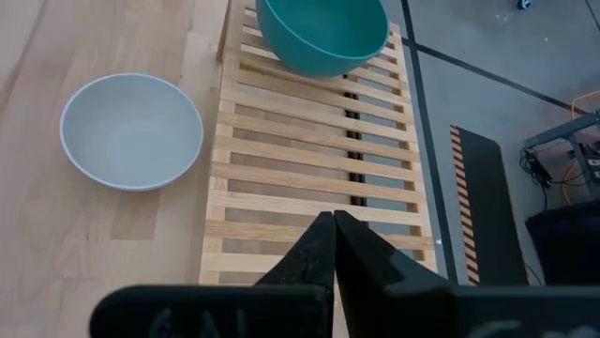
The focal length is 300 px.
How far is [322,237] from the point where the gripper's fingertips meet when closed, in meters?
0.028

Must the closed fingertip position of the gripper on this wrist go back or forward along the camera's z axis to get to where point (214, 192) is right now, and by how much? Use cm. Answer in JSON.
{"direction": "forward", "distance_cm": 16.0}

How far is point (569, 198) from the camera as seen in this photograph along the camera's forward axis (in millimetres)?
2268

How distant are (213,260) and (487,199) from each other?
2180 mm

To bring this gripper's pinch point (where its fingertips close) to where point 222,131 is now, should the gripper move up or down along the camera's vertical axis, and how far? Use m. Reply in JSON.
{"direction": "up", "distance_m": 0.057}

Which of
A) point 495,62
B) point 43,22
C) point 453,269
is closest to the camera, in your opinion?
point 43,22

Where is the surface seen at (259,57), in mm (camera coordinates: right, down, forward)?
(-48, -128, 340)

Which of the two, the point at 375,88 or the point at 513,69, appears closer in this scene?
the point at 375,88

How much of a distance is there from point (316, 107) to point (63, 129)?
27.5cm

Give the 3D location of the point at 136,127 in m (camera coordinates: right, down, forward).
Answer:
(-0.223, -0.060, 0.406)

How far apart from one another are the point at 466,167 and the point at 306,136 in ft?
6.623

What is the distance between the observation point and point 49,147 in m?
0.374

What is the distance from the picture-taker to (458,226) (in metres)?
1.805

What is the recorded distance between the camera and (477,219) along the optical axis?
1892 mm

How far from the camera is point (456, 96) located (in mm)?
2264

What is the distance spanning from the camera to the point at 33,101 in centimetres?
38.4

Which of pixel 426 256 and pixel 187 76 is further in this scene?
pixel 187 76

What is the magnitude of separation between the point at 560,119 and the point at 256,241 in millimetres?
3549

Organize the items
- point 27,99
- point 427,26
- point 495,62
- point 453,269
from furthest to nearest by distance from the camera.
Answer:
point 495,62, point 427,26, point 453,269, point 27,99

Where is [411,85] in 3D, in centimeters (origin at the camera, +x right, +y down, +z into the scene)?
(75.9, -59.3, 209.7)

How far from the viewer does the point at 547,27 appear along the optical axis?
11.219 ft

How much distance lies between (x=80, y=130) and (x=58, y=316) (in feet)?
0.678

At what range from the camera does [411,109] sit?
0.412m

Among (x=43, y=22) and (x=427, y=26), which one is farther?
(x=427, y=26)

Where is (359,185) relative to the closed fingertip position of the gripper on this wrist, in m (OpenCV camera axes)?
(0.053, -0.003, 0.224)

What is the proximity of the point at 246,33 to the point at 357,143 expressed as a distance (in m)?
0.180

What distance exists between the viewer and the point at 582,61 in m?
3.473
